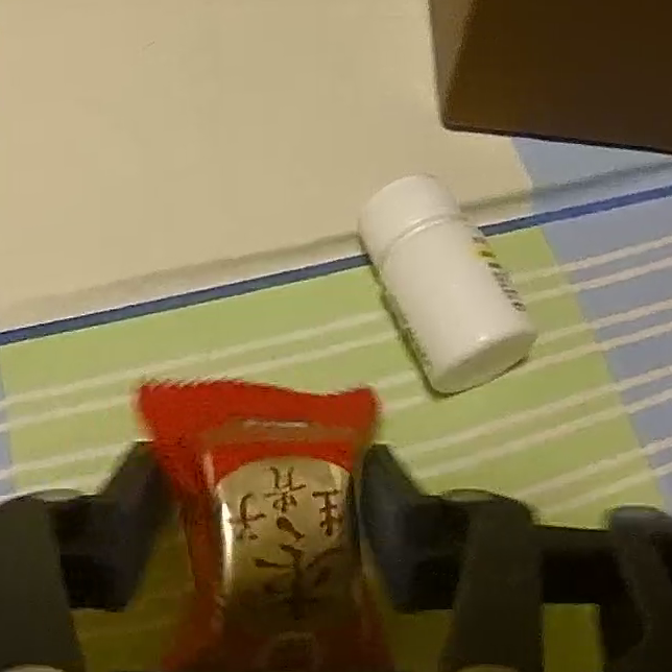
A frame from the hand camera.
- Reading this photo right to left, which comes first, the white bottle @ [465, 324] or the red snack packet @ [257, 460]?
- The white bottle.
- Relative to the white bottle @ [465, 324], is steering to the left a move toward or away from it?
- Away from.
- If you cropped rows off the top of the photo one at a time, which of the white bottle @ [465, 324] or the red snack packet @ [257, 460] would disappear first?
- The white bottle.
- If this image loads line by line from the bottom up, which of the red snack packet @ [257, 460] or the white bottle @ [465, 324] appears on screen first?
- The red snack packet.
